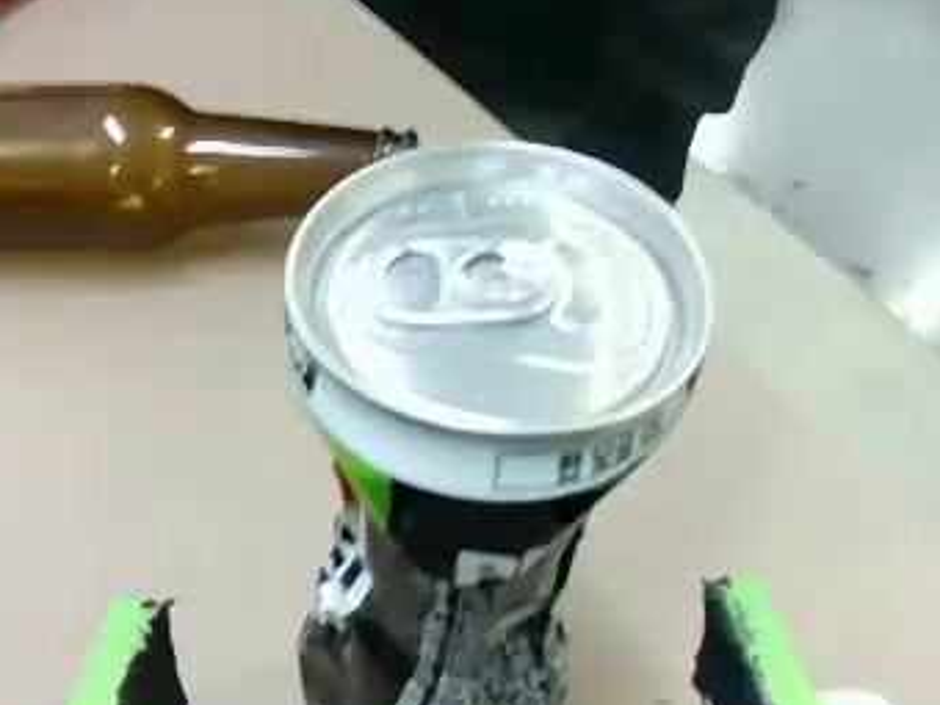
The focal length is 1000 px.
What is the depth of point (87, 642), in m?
0.22
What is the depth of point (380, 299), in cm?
12.5
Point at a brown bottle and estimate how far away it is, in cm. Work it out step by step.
Pixel: (26, 164)
Endpoints: (121, 87), (121, 247)
Apparent size = 247 - 87 = 160 px
True size ~ 5.1 cm
Distance = focal length * true size / apparent size = 1000 * 5.1 / 160 = 31.9 cm
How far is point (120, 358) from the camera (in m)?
0.29
